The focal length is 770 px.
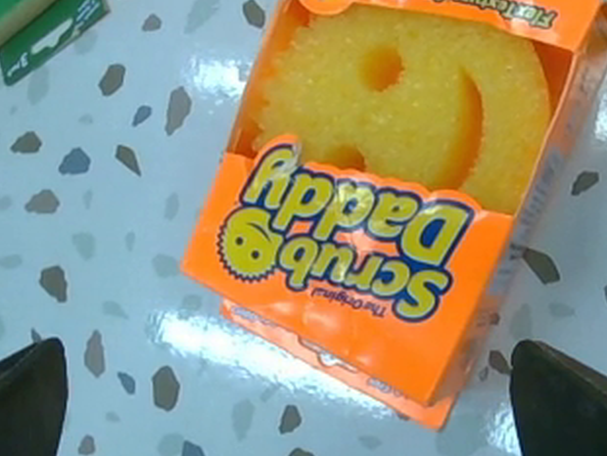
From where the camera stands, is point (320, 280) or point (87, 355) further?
point (87, 355)

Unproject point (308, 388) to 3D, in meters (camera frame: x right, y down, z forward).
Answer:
(0.002, 0.063, 0.298)

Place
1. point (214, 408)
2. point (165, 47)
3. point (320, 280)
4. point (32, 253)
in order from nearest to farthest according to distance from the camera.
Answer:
point (320, 280) < point (214, 408) < point (165, 47) < point (32, 253)

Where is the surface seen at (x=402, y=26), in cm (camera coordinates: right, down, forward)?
(3.1, -6.4, 25.0)

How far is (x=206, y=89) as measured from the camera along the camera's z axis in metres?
0.327

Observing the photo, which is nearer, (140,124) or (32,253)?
(140,124)

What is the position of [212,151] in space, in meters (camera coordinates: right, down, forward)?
(-0.038, -0.032, 0.323)

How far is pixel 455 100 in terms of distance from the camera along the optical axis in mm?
243

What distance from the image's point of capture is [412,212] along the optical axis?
243 millimetres

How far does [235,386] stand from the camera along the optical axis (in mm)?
312

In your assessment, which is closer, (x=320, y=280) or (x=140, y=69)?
(x=320, y=280)

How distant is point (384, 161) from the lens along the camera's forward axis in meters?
0.250

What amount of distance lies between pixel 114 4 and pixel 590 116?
8.34 inches

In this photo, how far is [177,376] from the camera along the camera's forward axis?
0.324 meters

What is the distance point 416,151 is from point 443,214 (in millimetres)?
23

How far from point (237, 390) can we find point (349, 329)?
0.082m

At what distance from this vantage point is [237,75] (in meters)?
0.321

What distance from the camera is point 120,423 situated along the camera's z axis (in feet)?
1.099

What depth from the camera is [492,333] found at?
0.270 meters

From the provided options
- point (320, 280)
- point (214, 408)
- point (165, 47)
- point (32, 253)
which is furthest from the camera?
point (32, 253)

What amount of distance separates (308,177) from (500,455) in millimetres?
117

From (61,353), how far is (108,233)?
203 millimetres

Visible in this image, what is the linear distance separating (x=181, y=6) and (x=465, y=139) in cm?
15.5
